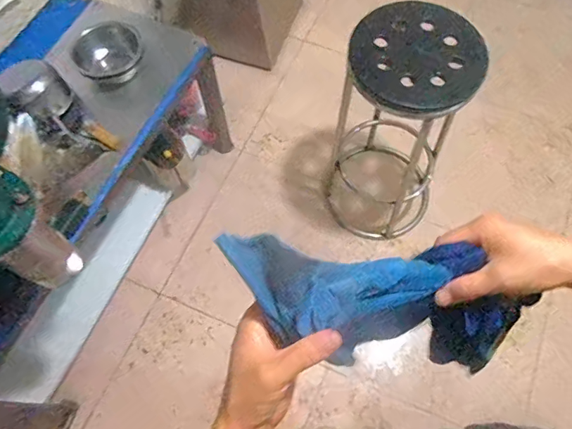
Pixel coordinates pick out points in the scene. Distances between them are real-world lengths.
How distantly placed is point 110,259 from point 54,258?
0.678 metres

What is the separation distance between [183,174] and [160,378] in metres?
0.639

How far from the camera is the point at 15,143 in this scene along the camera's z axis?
0.742m

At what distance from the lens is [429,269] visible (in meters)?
0.422

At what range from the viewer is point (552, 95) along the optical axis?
5.274 ft

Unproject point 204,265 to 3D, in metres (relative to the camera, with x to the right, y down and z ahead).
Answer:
(-0.270, 0.171, 1.588)

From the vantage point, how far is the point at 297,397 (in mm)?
1369

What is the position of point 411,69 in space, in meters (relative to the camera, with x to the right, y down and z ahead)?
(0.282, -0.322, 1.019)

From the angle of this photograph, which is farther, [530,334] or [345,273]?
[530,334]

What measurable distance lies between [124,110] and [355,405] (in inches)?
41.80

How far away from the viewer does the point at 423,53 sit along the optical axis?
3.330ft

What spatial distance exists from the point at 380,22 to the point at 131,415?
4.191 feet

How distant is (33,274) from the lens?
2.542ft

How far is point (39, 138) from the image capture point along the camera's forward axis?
2.473 ft

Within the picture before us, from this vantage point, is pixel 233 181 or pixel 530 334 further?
pixel 233 181

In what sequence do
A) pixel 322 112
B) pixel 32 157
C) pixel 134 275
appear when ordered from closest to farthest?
pixel 32 157, pixel 134 275, pixel 322 112

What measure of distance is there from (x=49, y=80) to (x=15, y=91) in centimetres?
9.2

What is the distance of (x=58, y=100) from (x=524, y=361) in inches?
57.45

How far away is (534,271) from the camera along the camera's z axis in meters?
0.398

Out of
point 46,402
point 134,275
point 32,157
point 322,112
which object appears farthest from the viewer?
point 322,112

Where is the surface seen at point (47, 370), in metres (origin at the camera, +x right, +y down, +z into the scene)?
(-0.649, 0.428, 1.326)

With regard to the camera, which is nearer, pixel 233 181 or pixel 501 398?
pixel 501 398

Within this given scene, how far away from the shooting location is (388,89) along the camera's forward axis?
102.8cm
